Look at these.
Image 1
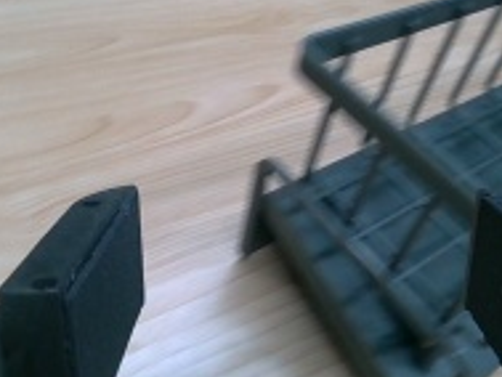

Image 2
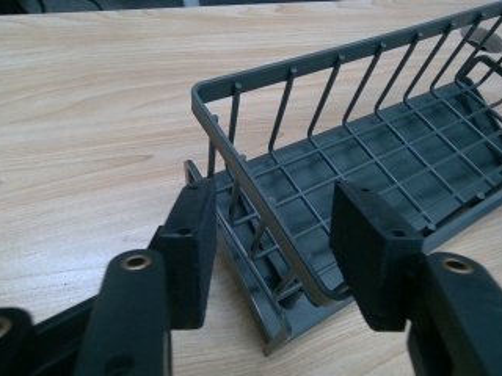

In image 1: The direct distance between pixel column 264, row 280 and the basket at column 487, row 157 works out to 0.109 metres.
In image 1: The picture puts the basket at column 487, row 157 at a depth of 0.246 metres.
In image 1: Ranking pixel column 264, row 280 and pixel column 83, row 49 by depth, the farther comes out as pixel column 83, row 49.
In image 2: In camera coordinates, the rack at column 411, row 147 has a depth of 0.222 metres.
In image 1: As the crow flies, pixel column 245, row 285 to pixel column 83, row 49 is 0.162 metres.
